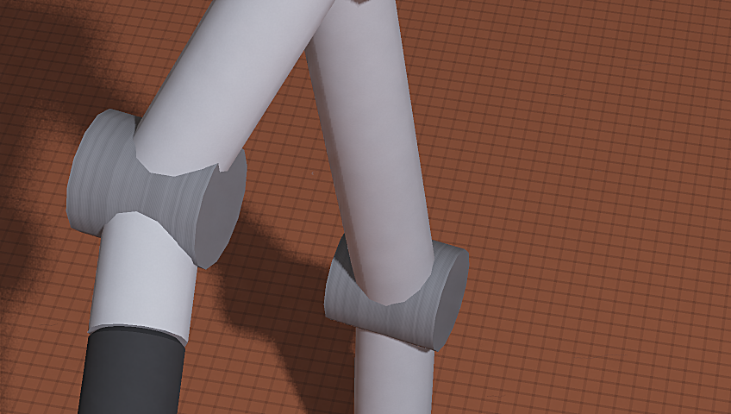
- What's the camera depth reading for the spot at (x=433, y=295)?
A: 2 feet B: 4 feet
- B
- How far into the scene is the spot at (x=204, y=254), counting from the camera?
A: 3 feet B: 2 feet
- A
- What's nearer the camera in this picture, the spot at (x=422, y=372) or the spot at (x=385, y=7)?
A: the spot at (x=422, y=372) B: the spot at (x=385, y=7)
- B
